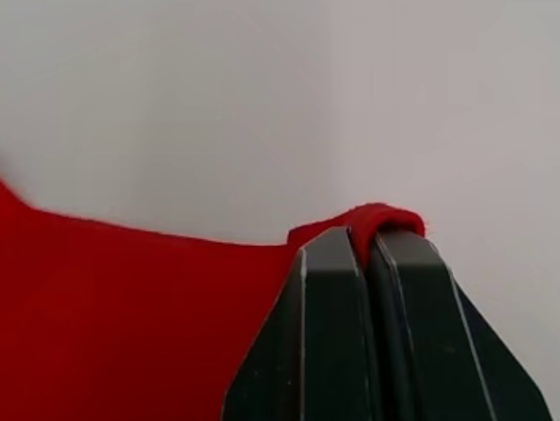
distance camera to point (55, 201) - 16.6 cm
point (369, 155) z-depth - 16.6 cm
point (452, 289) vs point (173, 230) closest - point (452, 289)
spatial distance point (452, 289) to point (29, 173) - 13.4 cm
